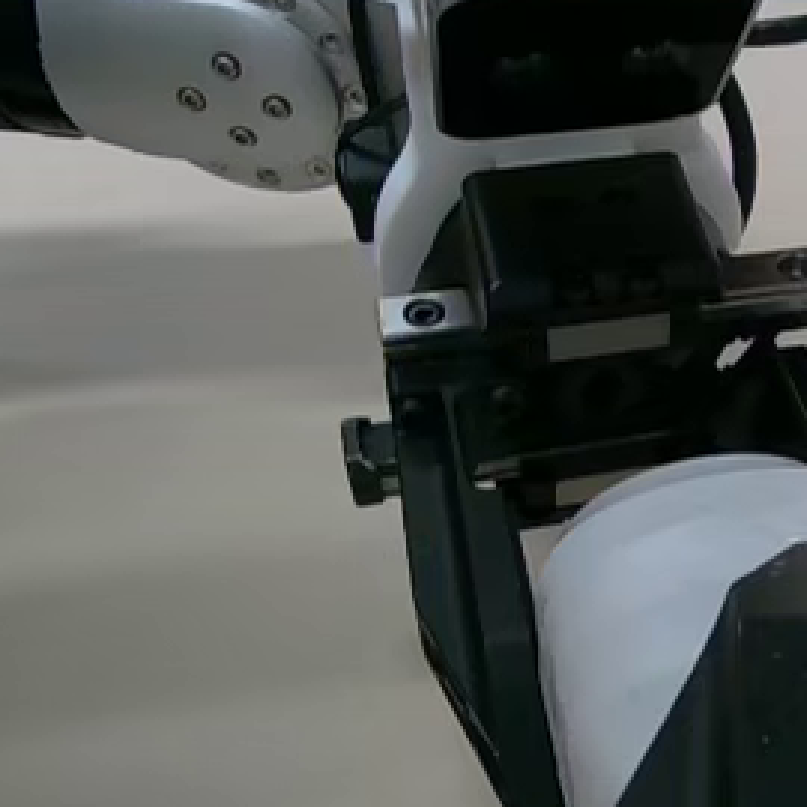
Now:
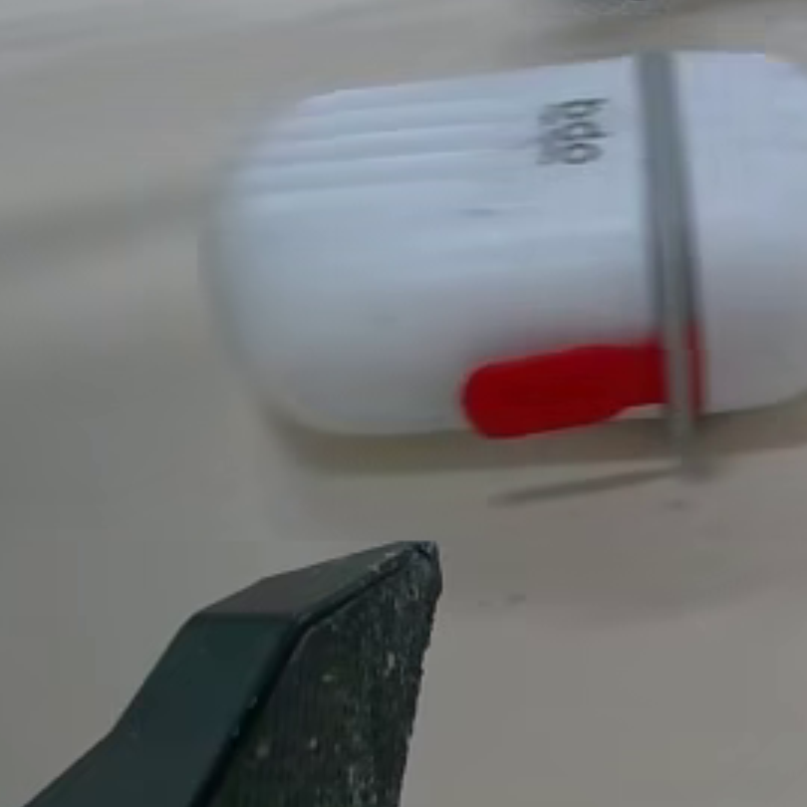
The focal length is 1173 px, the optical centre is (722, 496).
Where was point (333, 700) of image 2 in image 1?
on the gripper
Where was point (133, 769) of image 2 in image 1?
on the gripper
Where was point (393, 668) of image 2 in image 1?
on the gripper
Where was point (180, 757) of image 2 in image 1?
on the gripper
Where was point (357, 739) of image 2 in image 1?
on the gripper
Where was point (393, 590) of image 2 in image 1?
on the gripper
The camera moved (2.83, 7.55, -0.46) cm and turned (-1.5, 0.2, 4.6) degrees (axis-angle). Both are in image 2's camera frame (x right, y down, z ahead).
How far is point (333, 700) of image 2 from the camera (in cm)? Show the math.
In image 1: it moves with the camera, so can't triangulate
Depth by eye ≈ 7.7 cm
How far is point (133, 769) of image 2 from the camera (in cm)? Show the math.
In image 1: it moves with the camera, so can't triangulate
Depth by eye ≈ 6.3 cm
